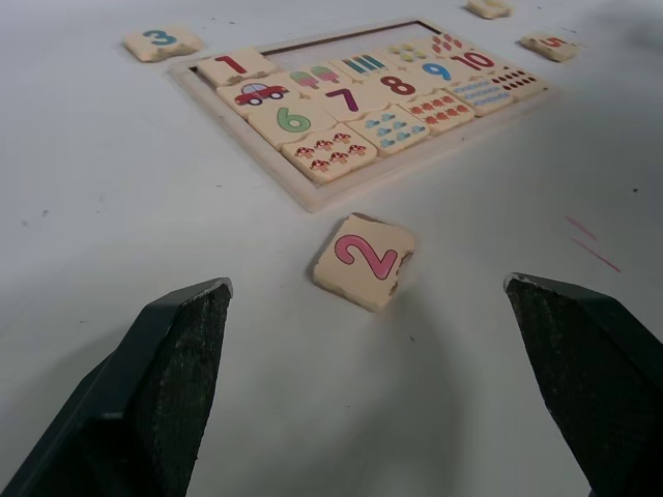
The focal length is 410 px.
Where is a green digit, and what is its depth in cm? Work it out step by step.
Location: (284, 119)
Endpoints: (276, 114), (307, 129)
Apparent size = √((307 − 276)² + (129 − 114)²) = 34 px
Physical size ≈ 1.7 cm
Distance from the camera = focal length × physical size ÷ apparent size = 410 × 1.7 ÷ 34 = 20.5 cm
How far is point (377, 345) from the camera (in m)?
0.126
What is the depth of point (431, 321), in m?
0.134
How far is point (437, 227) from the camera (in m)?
0.165
